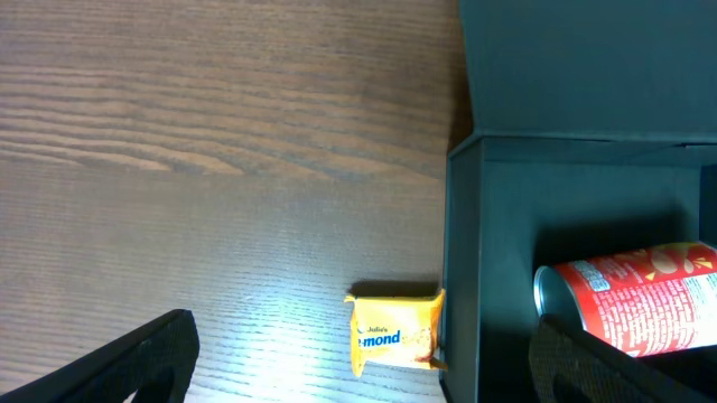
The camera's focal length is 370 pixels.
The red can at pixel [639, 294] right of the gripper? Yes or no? yes
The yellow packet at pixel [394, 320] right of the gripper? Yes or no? yes
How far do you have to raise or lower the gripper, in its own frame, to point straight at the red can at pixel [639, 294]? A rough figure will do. 7 cm down
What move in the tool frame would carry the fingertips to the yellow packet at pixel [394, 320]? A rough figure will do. 2 cm to the right; 12 cm down; 13 cm forward
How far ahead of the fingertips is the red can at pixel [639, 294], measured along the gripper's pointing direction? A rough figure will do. ~10 cm
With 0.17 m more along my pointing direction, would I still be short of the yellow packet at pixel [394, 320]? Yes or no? no
